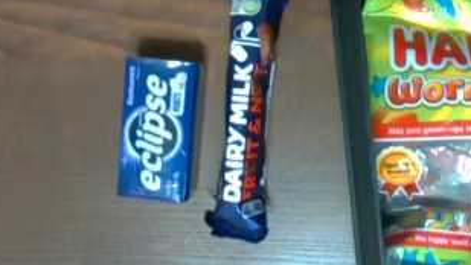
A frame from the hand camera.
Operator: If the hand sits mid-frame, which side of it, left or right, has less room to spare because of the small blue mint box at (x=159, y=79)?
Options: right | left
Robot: left
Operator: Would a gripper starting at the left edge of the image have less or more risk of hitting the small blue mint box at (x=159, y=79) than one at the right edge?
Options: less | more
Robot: more
